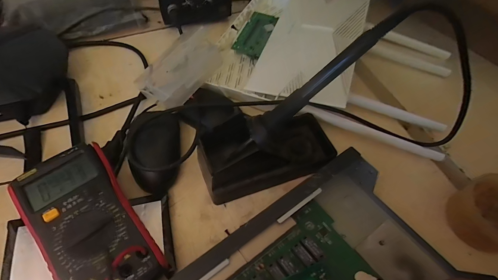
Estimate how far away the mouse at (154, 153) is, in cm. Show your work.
Opposite edges: (154, 113), (149, 193)
Physical span ≈ 9.4 cm
Span in pixels = √((154 − 149)² + (193 − 113)²) = 80 px
Focal length ≈ 270 px
Depth = focal length × physical span / span in pixels = 270 × 9.4 / 80 = 31.7 cm
